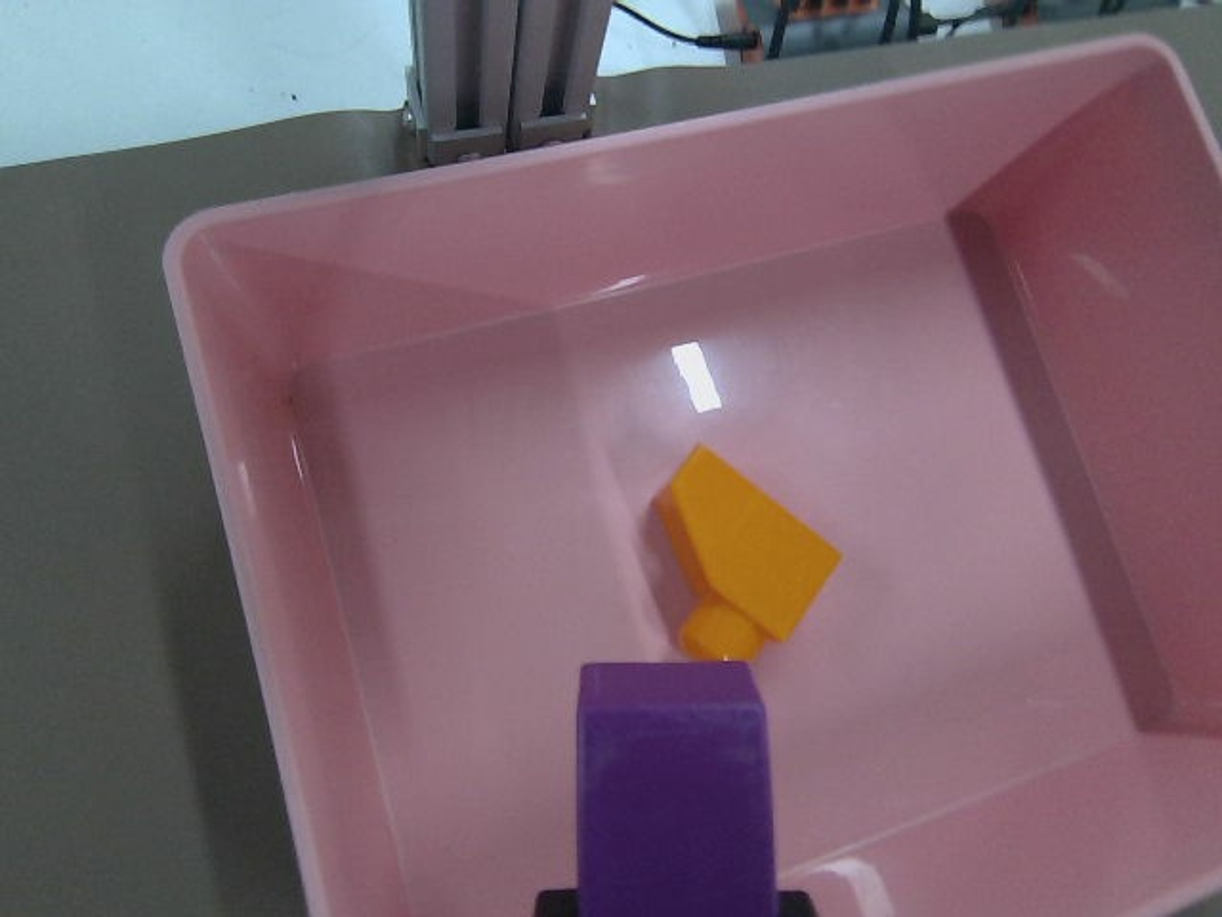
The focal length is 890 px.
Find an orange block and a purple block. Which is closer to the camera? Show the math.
Orange block: pixel (757, 564), depth: about 30.2 cm
Purple block: pixel (673, 734), depth: about 13.1 cm
Compare the depths: 13.1 < 30.2
Closer: purple block
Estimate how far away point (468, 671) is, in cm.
31.1
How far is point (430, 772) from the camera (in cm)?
30.2
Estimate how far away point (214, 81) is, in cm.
45.8
